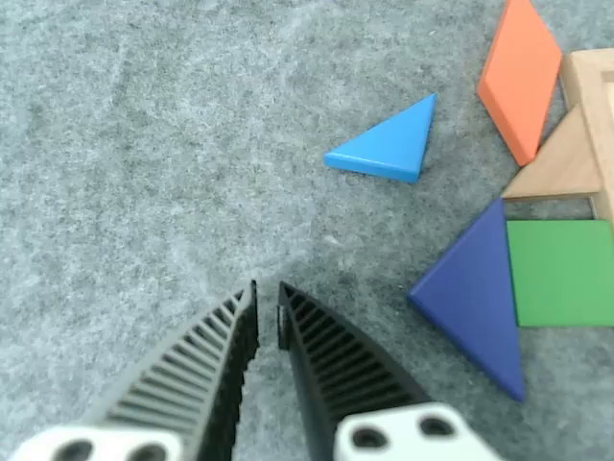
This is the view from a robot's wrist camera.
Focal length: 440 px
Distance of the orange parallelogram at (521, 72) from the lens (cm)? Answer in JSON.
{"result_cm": 16.1}
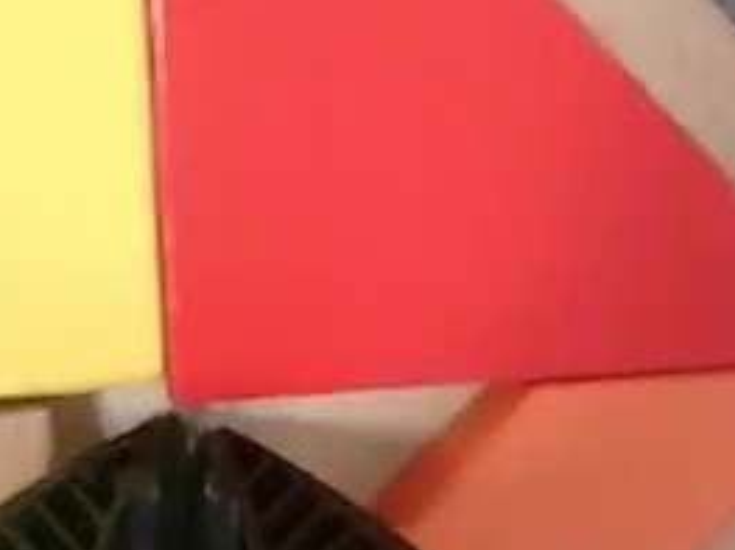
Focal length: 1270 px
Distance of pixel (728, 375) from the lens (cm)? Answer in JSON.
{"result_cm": 13.4}
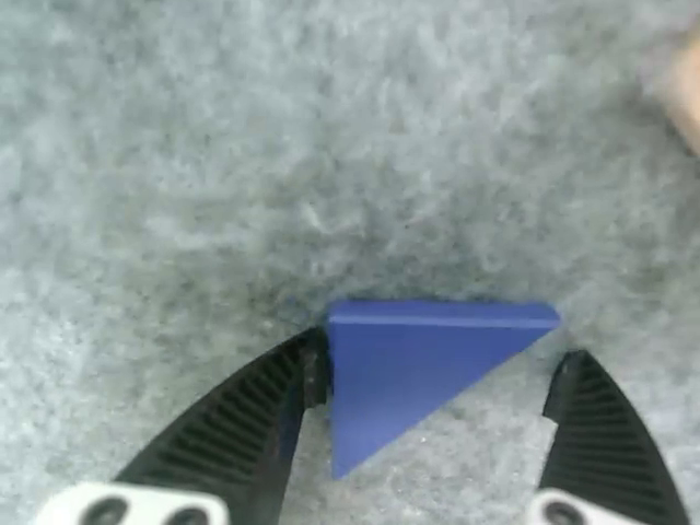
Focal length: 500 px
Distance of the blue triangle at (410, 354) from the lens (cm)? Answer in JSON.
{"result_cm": 12.3}
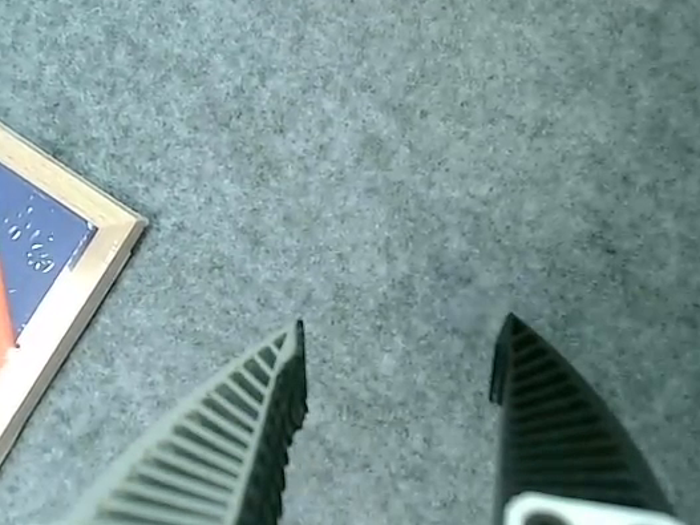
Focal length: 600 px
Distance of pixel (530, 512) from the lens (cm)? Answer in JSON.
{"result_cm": 7.7}
